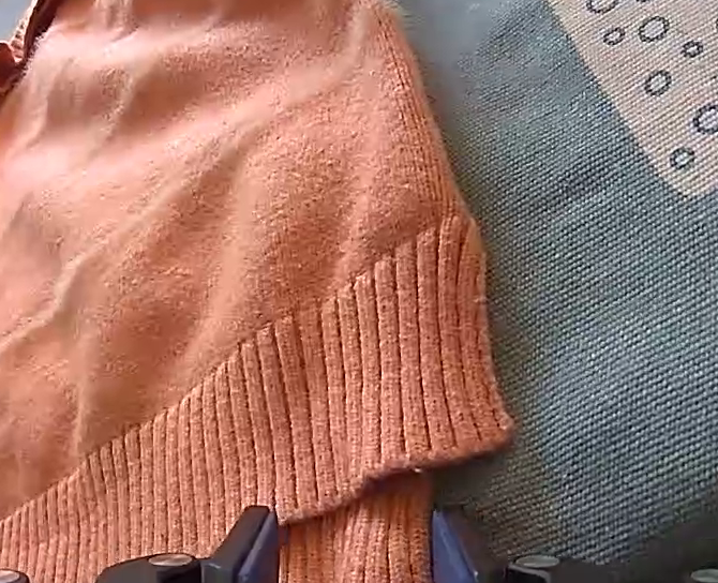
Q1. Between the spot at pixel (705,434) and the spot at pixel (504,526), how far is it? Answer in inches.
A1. The direct distance between the spot at pixel (504,526) and the spot at pixel (705,434) works out to 1.8 in.

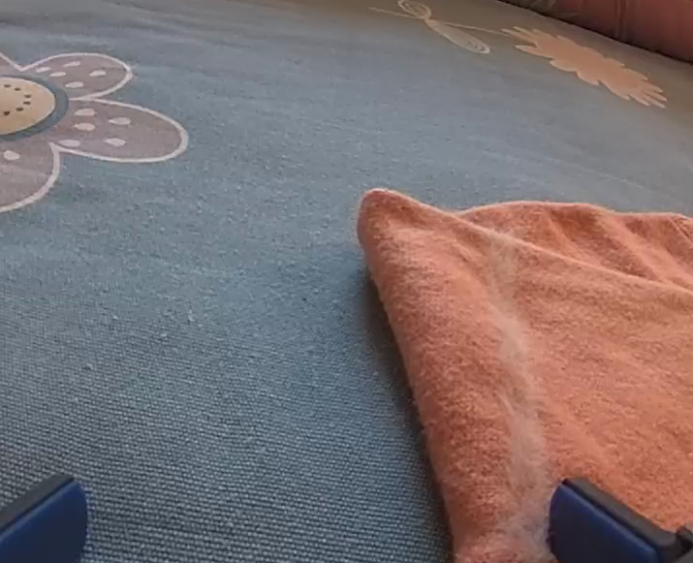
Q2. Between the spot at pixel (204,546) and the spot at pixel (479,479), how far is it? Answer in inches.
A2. The direct distance between the spot at pixel (479,479) and the spot at pixel (204,546) works out to 2.4 in.

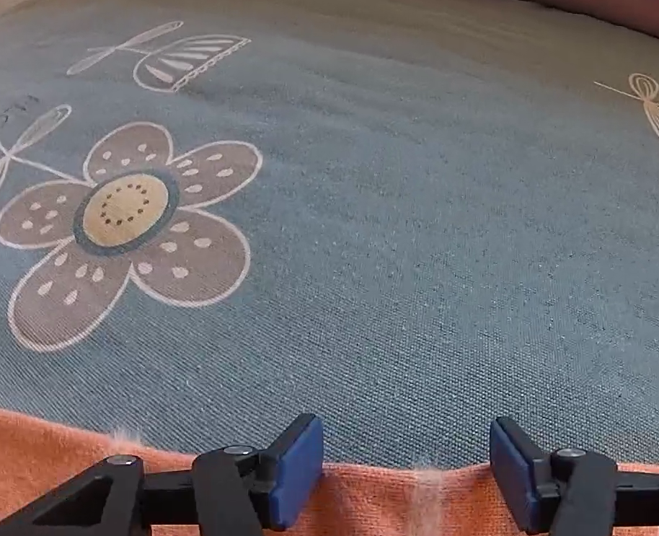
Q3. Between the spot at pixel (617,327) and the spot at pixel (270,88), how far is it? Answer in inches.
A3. The direct distance between the spot at pixel (270,88) and the spot at pixel (617,327) works out to 10.7 in.

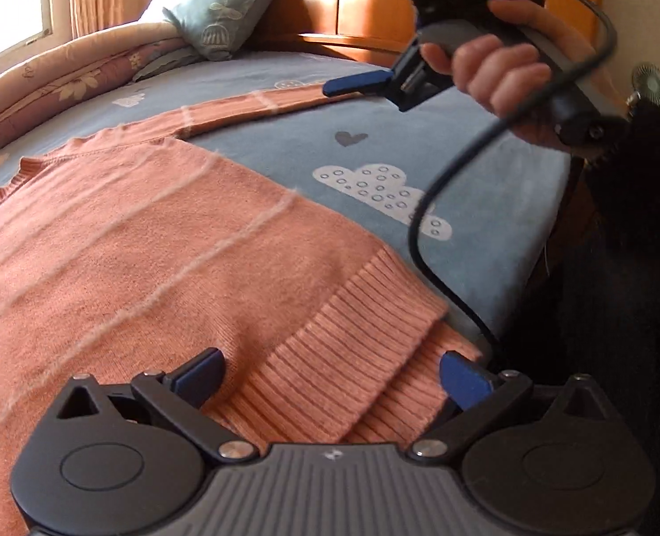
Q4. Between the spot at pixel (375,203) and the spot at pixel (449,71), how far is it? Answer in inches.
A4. The direct distance between the spot at pixel (449,71) and the spot at pixel (375,203) works out to 4.7 in.

